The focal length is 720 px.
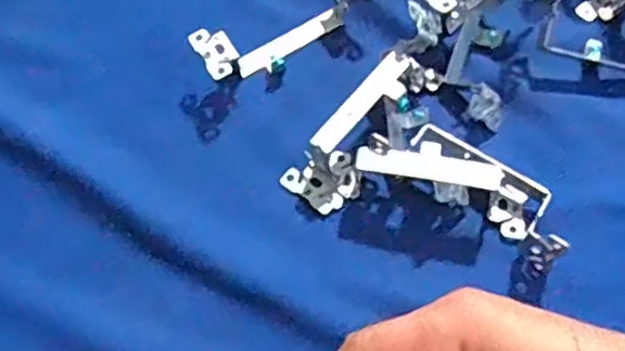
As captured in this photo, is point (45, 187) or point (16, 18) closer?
point (45, 187)

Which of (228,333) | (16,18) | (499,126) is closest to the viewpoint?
(228,333)

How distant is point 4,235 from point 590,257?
0.993 ft

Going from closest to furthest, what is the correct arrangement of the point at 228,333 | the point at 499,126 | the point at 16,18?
the point at 228,333 → the point at 499,126 → the point at 16,18

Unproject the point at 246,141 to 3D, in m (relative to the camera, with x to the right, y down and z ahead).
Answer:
(-0.036, -0.019, 0.397)

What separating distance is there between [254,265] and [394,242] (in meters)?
0.072

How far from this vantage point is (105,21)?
0.432 metres

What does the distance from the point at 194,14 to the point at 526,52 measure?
0.196 meters

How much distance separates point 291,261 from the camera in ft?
1.193

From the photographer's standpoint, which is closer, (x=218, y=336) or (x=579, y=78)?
(x=218, y=336)

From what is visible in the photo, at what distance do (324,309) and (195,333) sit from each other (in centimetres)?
6.4

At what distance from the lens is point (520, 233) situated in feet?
1.187

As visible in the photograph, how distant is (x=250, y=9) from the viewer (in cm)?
43.1

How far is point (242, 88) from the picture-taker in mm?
409

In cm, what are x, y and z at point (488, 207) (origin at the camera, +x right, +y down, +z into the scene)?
(8.9, 1.6, 36.6)

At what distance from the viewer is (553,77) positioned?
15.73 inches

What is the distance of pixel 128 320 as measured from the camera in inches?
14.04

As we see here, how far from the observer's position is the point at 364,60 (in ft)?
1.357

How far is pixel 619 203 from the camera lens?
0.373m

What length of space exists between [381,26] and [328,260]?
0.144 m

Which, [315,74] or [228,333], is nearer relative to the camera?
[228,333]

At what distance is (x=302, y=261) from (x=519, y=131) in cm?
13.8

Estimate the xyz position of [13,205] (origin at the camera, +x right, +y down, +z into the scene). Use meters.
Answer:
(-0.160, 0.016, 0.384)
